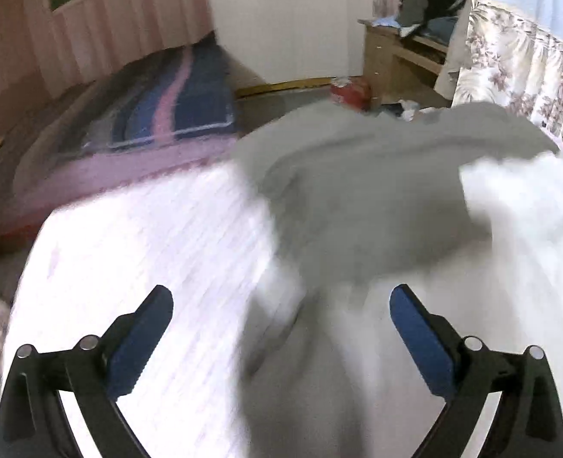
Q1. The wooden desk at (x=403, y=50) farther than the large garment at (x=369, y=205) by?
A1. Approximately 96.4 cm

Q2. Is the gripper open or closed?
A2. The gripper is open, with its two fingers spread wide apart.

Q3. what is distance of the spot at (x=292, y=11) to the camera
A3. Approximately 166.7 cm

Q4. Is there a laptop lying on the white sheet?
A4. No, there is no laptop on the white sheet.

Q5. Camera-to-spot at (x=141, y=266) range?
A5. Approximately 22.1 cm

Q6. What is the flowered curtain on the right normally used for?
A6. A curtain is normally used to cover a window and block light or give privacy.

